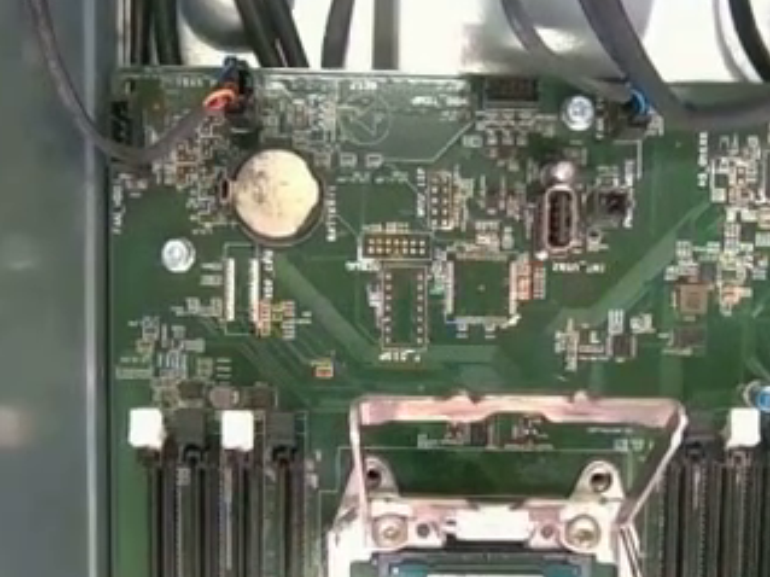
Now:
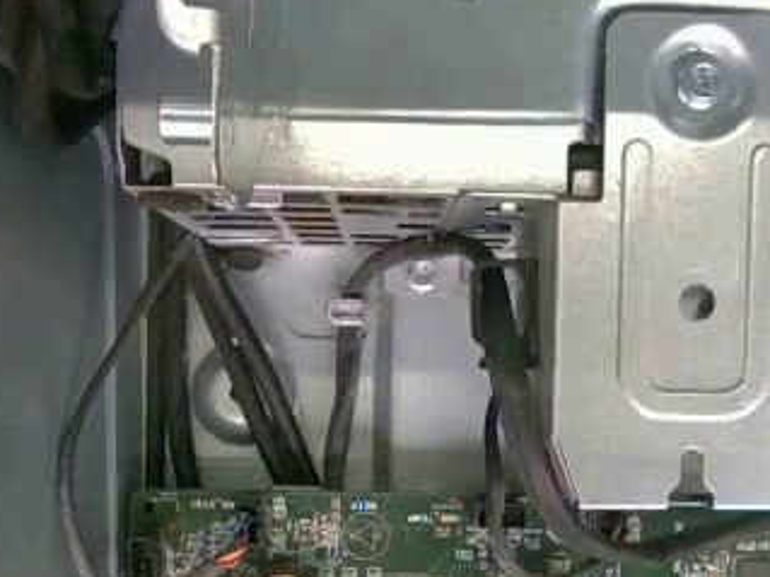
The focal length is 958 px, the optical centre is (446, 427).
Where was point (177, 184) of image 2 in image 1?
out of view
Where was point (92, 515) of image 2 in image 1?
[67, 52]
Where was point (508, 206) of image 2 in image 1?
out of view
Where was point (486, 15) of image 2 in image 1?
out of view
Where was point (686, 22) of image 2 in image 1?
out of view
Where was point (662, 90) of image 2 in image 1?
out of view
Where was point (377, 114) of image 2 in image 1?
out of view
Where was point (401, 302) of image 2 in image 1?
out of view
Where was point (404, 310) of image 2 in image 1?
out of view
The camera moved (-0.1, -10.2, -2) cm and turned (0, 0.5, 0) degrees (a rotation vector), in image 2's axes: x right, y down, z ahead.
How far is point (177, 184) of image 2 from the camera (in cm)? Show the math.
Match in image 1: out of view, so can't triangulate
Depth by eye ≈ 16.1 cm
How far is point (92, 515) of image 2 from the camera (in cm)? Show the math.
Match in image 1: (67, 52)
Lens distortion: small
With the camera's turn undone = (67, 52) rotated by (0, -0.5, 0) degrees = (57, 51)
Disparity in y = 51 − 515 = -464 px
Pixels from centre = 51 − 427 = -376 px
Depth = (focal length × move down − pixels from centre × move ahead) ÷ disparity = (958 × (-10.2) − (-376) × (-2)) ÷ (-464) = (-9771.6 − 752) ÷ (-464) = -10523.6 ÷ (-464) = 22.7 cm
